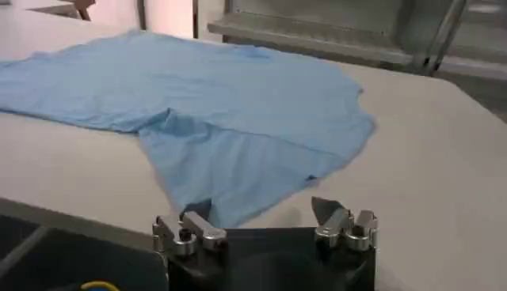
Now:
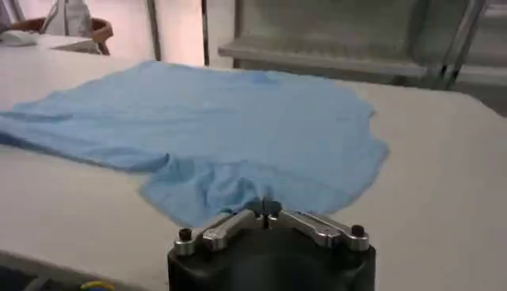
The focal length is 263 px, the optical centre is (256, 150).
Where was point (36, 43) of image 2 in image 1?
[10, 3]
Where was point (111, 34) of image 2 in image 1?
[93, 2]
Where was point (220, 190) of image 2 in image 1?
[216, 152]
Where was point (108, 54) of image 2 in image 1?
[89, 20]
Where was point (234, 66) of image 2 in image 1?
[224, 41]
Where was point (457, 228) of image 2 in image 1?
[435, 192]
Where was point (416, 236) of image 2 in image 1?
[399, 198]
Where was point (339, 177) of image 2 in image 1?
[329, 146]
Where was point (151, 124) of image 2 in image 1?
[143, 90]
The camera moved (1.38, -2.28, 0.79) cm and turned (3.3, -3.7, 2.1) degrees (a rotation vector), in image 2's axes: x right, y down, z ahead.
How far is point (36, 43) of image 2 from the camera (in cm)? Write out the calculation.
Match in image 1: (10, 3)
Lens distortion: small
With the camera's turn undone = (10, 3) rotated by (-3.3, 3.7, -2.1) degrees = (42, 38)
Shift in x = 42 - 36 = 6 px, too small to triangulate
Estimated depth ≈ 86.5 cm
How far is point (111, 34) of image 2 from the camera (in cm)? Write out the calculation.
Match in image 1: (93, 2)
Lens distortion: small
With the camera's turn undone = (93, 2) rotated by (-3.3, 3.7, -2.1) degrees = (115, 32)
Shift in x = 115 - 111 = 4 px, too small to triangulate
Estimated depth ≈ 161.9 cm
